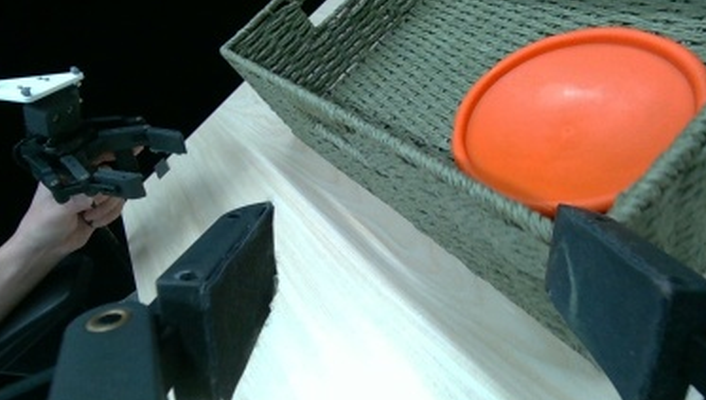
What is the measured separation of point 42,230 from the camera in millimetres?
422

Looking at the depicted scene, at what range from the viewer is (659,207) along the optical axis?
0.121 metres

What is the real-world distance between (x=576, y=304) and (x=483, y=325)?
15.7 centimetres

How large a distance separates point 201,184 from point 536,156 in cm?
41.5

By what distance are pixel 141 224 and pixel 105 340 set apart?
0.560 m

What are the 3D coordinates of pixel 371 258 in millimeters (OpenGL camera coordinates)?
(14, -44, -307)

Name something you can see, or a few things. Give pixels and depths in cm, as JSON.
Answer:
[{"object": "disc", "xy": [576, 112], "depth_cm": 25.2}]

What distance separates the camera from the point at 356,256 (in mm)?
317

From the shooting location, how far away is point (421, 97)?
376 millimetres

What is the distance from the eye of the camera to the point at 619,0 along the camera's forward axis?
1.014 ft

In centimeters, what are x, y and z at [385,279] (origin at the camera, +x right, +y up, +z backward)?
(2.3, -5.6, -29.0)

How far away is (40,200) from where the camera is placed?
1.384 ft

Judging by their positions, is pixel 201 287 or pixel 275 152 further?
pixel 275 152

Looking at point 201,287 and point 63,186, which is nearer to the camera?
point 201,287

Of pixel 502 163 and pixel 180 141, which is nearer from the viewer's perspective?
pixel 502 163

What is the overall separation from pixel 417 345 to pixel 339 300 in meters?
0.074

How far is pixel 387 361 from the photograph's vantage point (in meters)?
0.255

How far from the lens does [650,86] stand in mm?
236
